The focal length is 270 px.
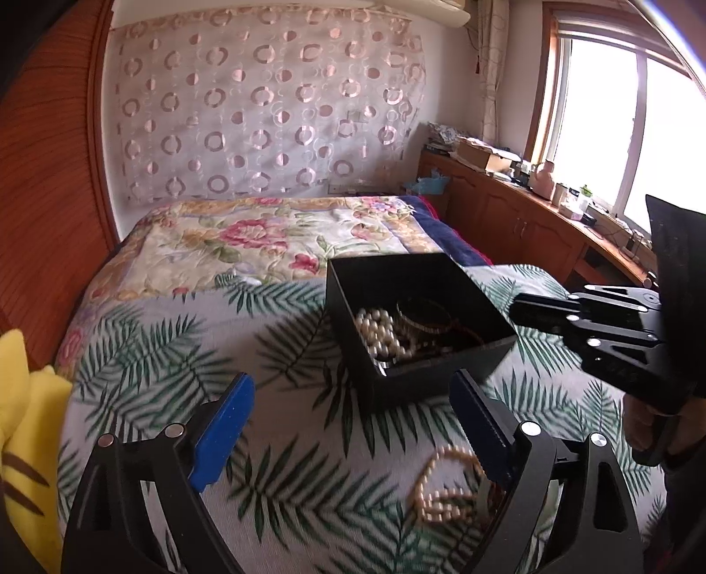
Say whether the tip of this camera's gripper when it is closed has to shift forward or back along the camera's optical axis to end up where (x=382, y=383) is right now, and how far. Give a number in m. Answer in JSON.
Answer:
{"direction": "forward", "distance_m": 0.026}

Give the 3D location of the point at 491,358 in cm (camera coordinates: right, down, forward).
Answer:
(10.9, 4.5, 18.9)

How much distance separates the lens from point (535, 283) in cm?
36.9

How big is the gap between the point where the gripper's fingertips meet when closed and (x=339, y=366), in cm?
9.3

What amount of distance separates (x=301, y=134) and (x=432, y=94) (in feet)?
3.61

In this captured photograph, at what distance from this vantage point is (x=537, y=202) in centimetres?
112.4

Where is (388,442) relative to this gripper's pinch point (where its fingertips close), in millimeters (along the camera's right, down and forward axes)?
(26, 66, 43)

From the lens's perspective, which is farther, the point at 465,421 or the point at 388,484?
the point at 388,484

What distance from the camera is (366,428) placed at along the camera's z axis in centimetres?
18.1

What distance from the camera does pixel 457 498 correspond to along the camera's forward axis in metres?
0.14

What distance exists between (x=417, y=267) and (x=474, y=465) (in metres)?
0.19

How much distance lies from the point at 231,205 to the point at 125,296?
734mm

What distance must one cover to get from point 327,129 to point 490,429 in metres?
2.04

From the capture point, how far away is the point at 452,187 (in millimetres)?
1722

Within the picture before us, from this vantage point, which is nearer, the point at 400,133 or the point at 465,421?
the point at 465,421

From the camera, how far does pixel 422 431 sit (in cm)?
18.2

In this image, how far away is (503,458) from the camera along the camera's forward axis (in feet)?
0.20

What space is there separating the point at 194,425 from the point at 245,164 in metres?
1.98

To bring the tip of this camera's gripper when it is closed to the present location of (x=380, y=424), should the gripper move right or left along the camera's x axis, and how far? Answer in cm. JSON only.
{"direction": "right", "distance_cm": 2.1}

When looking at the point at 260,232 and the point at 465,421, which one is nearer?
the point at 465,421

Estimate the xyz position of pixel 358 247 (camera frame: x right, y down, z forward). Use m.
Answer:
(0.021, -0.191, 0.957)

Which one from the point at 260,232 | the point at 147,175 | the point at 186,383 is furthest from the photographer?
the point at 147,175

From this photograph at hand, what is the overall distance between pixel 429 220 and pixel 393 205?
21.2cm

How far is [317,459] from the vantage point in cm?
15.8

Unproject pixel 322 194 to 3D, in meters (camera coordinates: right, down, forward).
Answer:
(-0.230, -0.820, 1.980)

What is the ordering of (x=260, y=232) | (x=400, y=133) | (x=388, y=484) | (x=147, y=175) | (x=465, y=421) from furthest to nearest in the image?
1. (x=400, y=133)
2. (x=147, y=175)
3. (x=260, y=232)
4. (x=388, y=484)
5. (x=465, y=421)

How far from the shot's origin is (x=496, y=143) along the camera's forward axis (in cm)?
163.2
